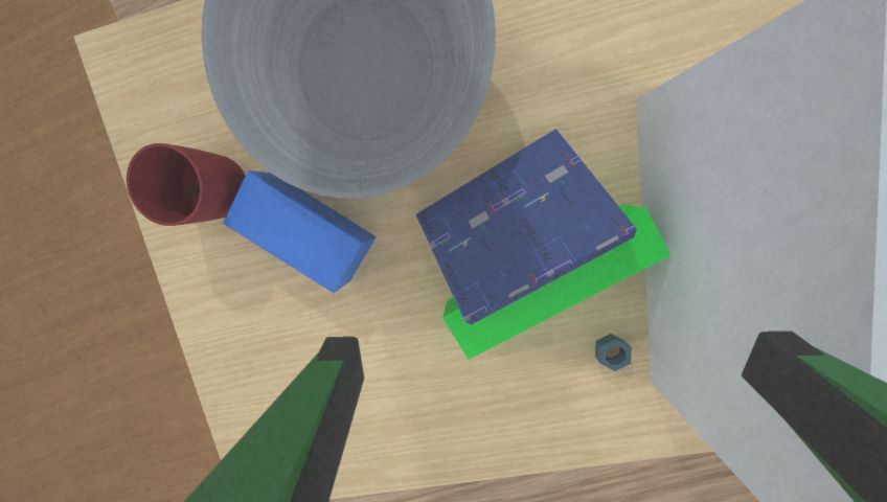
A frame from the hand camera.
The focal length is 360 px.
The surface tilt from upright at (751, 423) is 0 deg.
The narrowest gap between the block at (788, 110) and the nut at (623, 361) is 1.5 centimetres.
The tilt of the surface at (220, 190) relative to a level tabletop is 88 deg.
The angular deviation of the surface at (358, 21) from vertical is 90 deg.
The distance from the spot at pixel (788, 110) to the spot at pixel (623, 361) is 16.6 centimetres.
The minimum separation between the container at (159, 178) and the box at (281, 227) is 0.7 centimetres.
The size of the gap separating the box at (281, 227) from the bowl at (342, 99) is 1.9 centimetres.
